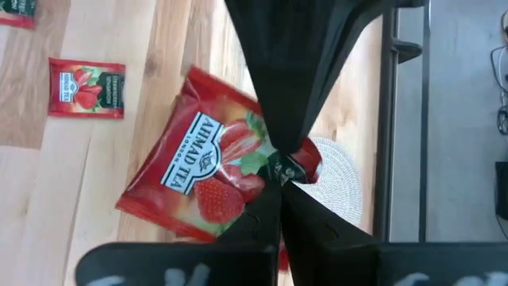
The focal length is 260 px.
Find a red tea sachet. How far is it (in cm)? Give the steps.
Position in the image: (85, 82)
Edge pixels: (85, 117), (87, 62)
Size in pixels = √((87 - 85)² + (117 - 62)²) = 55 px
Physical size ≈ 6.3 cm
Depth = focal length · physical size / size in pixels = 260 · 6.3 / 55 = 29.8 cm
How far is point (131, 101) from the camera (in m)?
0.313
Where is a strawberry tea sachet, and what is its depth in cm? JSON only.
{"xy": [214, 158], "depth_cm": 11.2}
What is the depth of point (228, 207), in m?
0.111
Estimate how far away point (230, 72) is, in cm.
36.7
